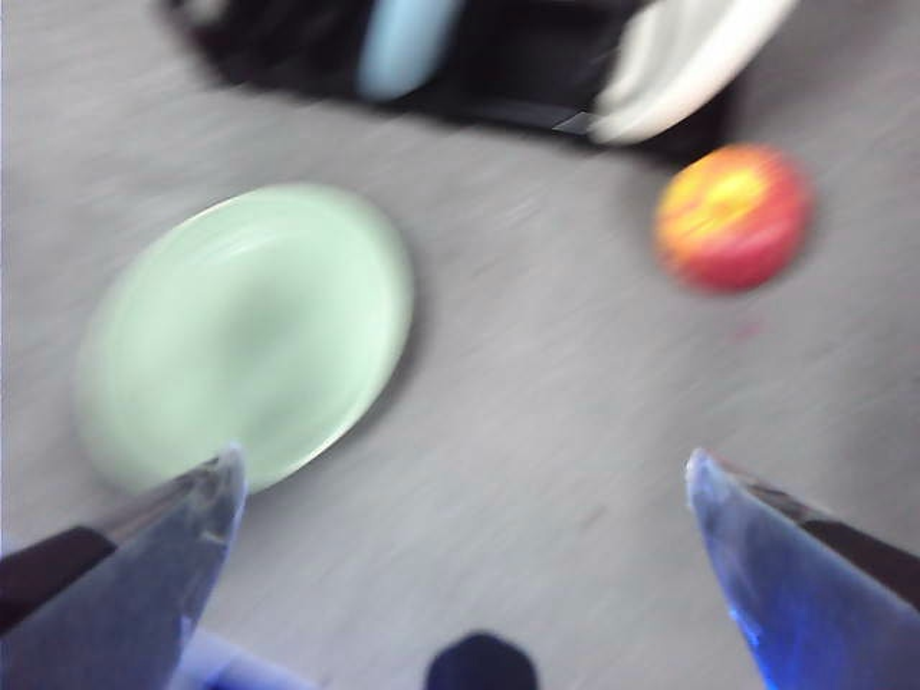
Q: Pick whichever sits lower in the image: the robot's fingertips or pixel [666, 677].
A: pixel [666, 677]
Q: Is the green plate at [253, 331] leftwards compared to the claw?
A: yes
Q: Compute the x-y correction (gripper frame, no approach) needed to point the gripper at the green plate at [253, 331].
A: 14.5 cm to the left and 7.8 cm down
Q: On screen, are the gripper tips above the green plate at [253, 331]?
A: no
